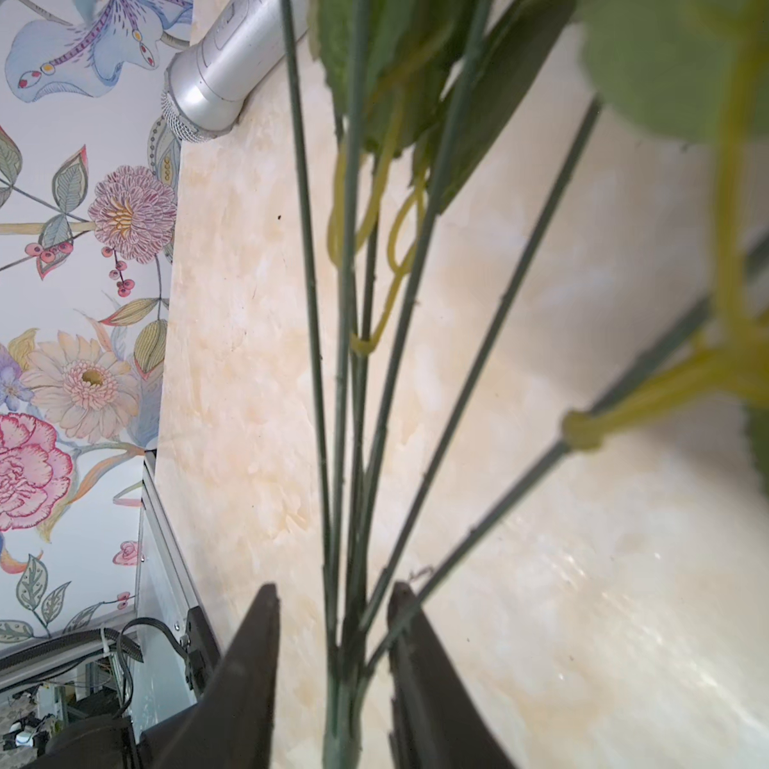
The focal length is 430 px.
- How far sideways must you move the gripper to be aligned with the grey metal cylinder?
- 60 millimeters left
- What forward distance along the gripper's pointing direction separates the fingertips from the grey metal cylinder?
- 214 millimeters
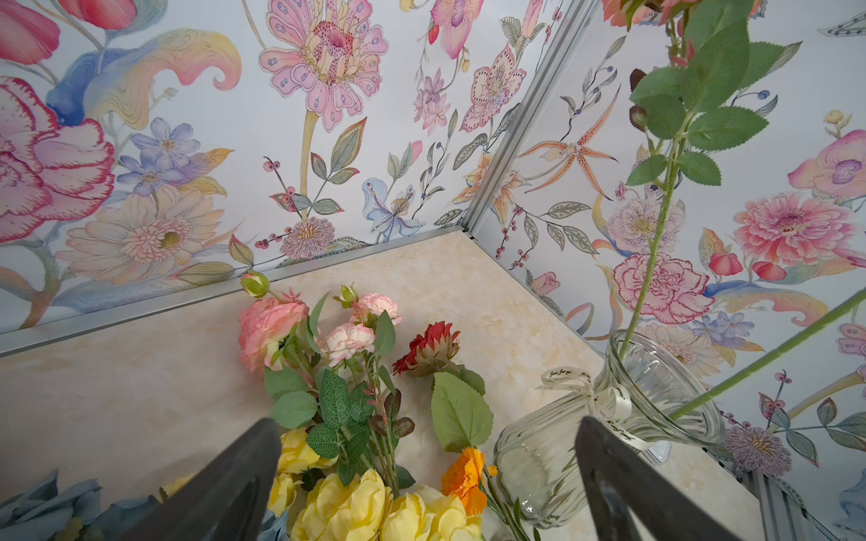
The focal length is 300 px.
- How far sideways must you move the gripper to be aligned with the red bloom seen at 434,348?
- 7 millimeters right
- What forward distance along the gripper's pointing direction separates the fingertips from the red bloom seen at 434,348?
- 231 millimeters
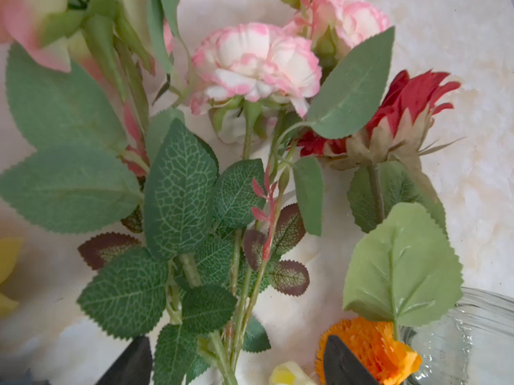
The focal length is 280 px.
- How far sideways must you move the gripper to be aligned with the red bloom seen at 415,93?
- 90 millimeters right
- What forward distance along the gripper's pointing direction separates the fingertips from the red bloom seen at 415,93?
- 85 millimeters
